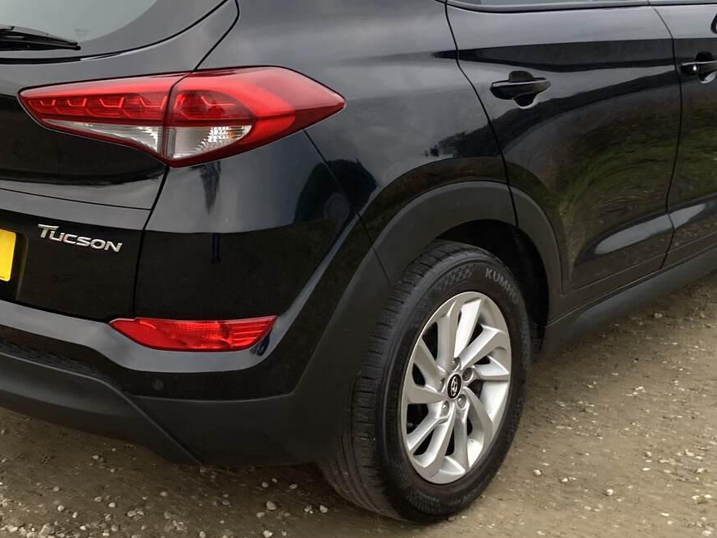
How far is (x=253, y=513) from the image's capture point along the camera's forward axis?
329 cm

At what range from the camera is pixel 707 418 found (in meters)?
3.96

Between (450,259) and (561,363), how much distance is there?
1509 mm

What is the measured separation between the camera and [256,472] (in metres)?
3.50

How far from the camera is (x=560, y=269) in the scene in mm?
3447

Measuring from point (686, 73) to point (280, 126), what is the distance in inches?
72.0

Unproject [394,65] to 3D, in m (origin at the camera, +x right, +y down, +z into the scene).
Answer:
(0.09, -0.49, 2.82)

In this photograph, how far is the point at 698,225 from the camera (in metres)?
4.13

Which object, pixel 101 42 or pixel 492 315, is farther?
pixel 492 315

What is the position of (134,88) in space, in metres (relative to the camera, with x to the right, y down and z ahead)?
(-0.48, -0.39, 2.46)

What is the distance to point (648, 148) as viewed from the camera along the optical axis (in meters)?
3.73

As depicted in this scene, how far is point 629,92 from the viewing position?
359cm

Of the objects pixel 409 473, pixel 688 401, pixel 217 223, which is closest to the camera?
pixel 217 223

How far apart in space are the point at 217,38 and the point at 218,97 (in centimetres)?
16

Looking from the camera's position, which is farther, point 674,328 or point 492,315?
point 674,328

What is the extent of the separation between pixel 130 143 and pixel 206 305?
1.29ft

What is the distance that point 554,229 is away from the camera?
3.36 meters

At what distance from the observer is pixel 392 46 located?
9.28ft

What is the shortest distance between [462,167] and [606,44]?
2.71 feet

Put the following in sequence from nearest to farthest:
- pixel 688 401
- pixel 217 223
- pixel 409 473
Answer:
pixel 217 223 → pixel 409 473 → pixel 688 401

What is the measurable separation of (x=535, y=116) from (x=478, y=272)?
474 mm

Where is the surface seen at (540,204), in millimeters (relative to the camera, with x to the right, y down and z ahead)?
(495, -180, 3279)
